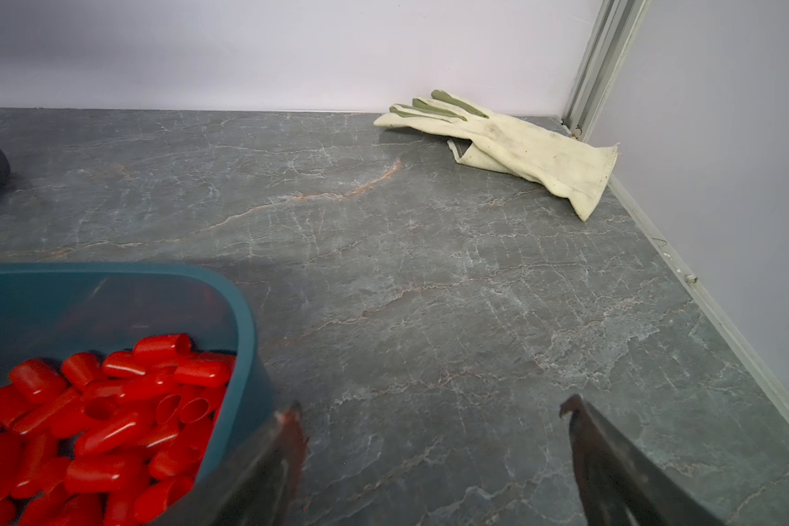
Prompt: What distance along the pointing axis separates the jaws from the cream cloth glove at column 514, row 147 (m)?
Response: 0.252 m

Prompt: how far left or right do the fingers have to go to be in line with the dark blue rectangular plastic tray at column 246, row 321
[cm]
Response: 7.8 cm left

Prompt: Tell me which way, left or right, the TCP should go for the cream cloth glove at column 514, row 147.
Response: right

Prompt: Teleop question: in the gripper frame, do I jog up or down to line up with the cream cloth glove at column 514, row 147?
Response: up

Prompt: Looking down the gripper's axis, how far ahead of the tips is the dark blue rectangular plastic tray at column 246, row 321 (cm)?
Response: 3.6 cm

